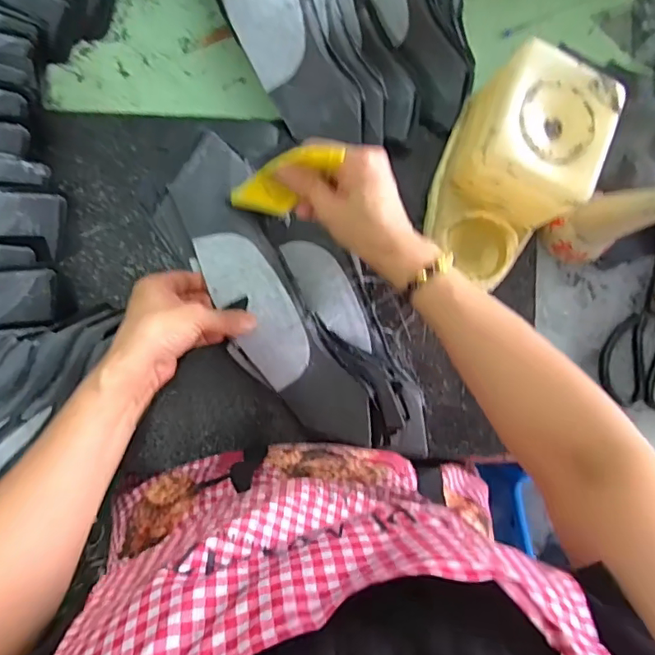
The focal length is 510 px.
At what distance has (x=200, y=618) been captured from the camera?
0.648 feet

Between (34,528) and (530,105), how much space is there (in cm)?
46.3

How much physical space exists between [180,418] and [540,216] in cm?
38.3

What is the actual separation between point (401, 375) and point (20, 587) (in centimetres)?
33.5

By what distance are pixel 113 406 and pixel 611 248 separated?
0.487m

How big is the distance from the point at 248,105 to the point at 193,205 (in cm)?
13.9

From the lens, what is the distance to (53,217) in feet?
1.476

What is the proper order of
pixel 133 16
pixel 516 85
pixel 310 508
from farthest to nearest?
pixel 133 16, pixel 516 85, pixel 310 508

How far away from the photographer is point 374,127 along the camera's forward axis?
1.563 feet

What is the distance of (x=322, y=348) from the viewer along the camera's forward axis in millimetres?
449

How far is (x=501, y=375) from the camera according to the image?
1.123 feet

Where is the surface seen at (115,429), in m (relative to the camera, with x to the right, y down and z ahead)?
(-0.144, 0.069, 0.345)

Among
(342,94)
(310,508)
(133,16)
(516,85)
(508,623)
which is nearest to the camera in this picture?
(508,623)

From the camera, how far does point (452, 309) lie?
14.11 inches

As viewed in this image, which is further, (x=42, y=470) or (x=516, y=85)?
(x=516, y=85)

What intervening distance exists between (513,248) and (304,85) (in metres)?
0.239

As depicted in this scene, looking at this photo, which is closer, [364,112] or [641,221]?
[641,221]

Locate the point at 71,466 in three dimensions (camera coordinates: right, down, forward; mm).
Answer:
(-161, 88, 320)

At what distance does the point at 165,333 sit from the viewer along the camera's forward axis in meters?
0.365

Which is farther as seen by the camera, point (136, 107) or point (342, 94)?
point (136, 107)

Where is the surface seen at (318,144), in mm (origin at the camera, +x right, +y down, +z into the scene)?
(-7, -133, 368)

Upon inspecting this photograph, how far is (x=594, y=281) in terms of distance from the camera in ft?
1.746

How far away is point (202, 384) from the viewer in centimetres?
48.3
